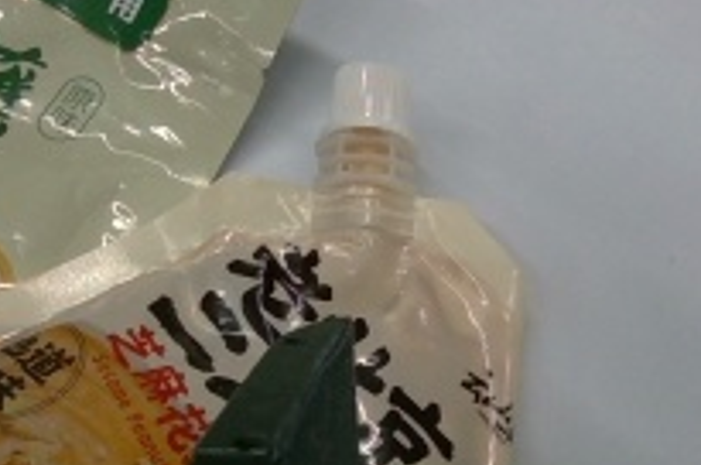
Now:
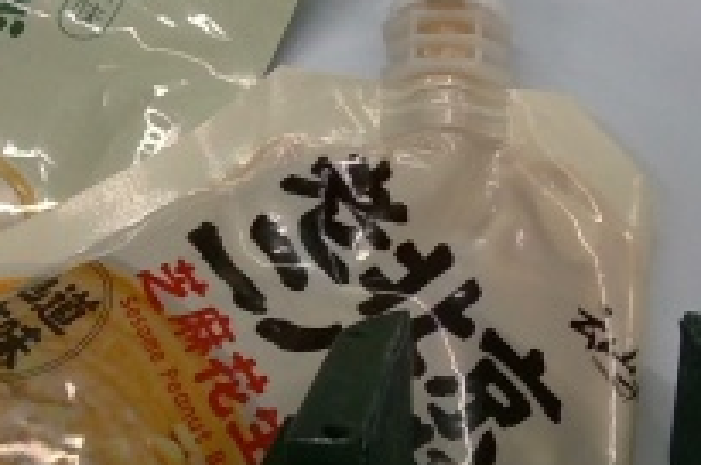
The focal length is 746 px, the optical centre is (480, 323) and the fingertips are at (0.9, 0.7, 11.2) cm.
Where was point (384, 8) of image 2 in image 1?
[316, 130]
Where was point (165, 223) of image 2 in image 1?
[128, 295]
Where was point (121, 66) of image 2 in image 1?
[92, 165]
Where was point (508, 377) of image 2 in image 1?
[411, 424]
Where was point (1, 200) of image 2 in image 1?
out of view
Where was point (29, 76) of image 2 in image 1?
[11, 170]
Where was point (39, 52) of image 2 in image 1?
[20, 150]
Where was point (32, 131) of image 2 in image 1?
[12, 216]
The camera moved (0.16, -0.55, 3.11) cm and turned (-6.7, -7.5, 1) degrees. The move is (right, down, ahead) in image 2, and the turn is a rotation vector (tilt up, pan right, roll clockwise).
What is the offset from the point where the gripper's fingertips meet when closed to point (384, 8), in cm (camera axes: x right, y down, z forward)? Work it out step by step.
In image 1: (316, 130)
Lens distortion: small
Corrected for the turn = (316, 130) rotated by (6.7, 7.5, -1) degrees = (408, 41)
Parallax in y = 41 − 8 = 33 px
Pixels from centre = 41 − 323 = -282 px
Depth = (focal length × move down − pixels from centre × move ahead) / parallax = (746 × (-0.55) − (-282) × 3.11) / 33 = (-410.3 − (-877.02)) / 33 = 466.72 / 33 = 14.1 cm
Right of the camera = (x − centre x) × depth / focal length = (384 − 480) × 14.1 / 746 = -1.8 cm
Down from the camera = (y − centre y) × depth / focal length = (8 − 323) × 14.1 / 746 = -6.0 cm
From the fingertips = (right, down, depth) − fingertips = (-1.8, -6.0, 14.1) − (0.9, 0.7, 11.2) = (-2.7, -6.7, 2.9) cm
Would the fingertips close on that exact spot? no
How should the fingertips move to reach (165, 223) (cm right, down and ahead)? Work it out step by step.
In image 1: (128, 295)
Lens distortion: small
Corrected for the turn = (128, 295) rotated by (6.7, 7.5, -1) degrees = (237, 216)
Parallax in x = 237 − 165 = 72 px
Pixels from centre = 237 − 480 = -243 px
Depth = (focal length × move right − pixels from centre × move ahead) / parallax = (746 × 0.16 − (-243) × 3.11) / 72 = (119.36 − (-755.73)) / 72 = 875.09 / 72 = 12.2 cm
Right of the camera = (x − centre x) × depth / focal length = (165 − 480) × 12.2 / 746 = -5.2 cm
Down from the camera = (y − centre y) × depth / focal length = (223 − 323) × 12.2 / 746 = -1.6 cm
From the fingertips = (right, down, depth) − fingertips = (-5.2, -1.6, 12.2) − (0.9, 0.7, 11.2) = (-6.1, -2.3, 1.0) cm
Would the fingertips close on that exact spot? no
